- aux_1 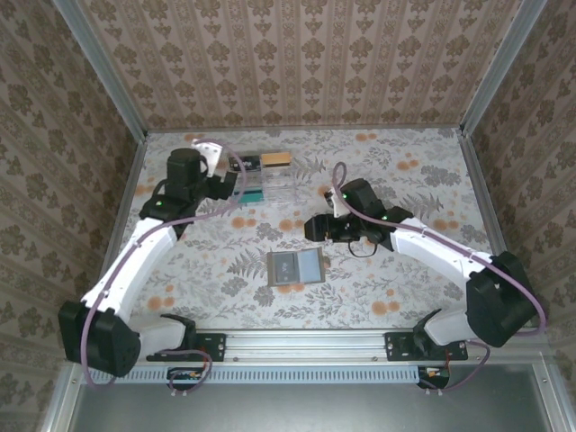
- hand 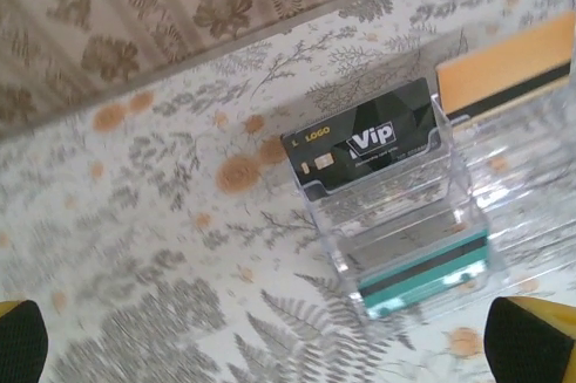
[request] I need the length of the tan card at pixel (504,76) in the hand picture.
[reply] Approx. 0.09 m
